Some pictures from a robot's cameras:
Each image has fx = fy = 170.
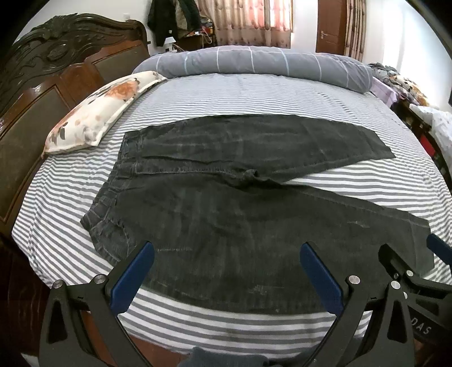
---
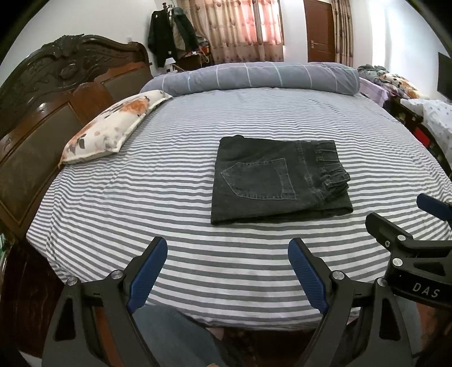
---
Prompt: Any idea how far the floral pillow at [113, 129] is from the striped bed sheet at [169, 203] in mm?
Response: Around 431 millimetres.

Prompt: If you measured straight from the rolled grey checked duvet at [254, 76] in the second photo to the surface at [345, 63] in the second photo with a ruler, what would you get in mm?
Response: Around 3297 millimetres.

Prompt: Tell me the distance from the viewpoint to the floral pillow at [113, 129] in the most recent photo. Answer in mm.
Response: 525 millimetres from the camera.

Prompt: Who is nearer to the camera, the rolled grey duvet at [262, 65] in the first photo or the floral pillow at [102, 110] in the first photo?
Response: The floral pillow, it seems.

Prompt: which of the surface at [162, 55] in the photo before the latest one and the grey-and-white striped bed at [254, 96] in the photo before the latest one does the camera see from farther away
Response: The surface at [162, 55] in the photo before the latest one lies farther out.

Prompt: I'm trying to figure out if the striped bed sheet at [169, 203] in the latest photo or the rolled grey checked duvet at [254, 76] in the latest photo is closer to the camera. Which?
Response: The striped bed sheet, by the look of it.

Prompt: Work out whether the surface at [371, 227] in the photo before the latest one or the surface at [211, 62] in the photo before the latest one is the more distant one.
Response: The farther one is the surface at [211, 62] in the photo before the latest one.

